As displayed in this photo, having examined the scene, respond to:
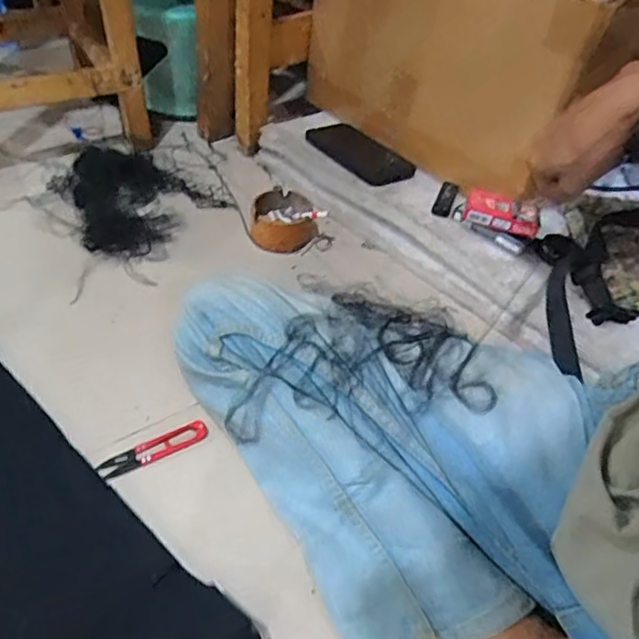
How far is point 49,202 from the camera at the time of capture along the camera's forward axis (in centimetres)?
79.6

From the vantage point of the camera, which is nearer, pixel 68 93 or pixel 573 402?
pixel 573 402

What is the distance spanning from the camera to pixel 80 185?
813 millimetres

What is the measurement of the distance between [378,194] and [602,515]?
0.495 m

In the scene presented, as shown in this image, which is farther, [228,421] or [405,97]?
[405,97]

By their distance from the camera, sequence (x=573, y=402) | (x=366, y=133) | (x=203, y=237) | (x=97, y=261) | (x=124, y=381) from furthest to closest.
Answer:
(x=366, y=133)
(x=203, y=237)
(x=97, y=261)
(x=124, y=381)
(x=573, y=402)

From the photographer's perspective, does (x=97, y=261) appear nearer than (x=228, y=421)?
No

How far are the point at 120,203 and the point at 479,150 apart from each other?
18.85 inches

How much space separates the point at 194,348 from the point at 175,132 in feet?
1.982

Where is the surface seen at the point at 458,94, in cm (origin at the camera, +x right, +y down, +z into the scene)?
(16.7, -27.7, 74.8)

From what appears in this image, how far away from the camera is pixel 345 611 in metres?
0.432

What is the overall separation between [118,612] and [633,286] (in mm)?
586

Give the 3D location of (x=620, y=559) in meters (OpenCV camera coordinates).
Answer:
(0.169, 0.137, 0.357)

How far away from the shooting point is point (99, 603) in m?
0.430

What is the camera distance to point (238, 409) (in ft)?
1.639

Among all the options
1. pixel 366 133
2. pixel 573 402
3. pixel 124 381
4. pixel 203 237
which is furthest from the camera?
pixel 366 133

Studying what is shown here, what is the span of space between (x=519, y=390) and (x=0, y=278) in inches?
23.19

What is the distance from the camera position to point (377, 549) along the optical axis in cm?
45.0

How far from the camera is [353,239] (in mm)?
815

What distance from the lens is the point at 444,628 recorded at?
0.420 meters

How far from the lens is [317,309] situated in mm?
522

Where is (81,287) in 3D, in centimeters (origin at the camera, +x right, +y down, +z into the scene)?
(-29.1, -4.0, 67.9)

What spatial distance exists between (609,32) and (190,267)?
0.515 m
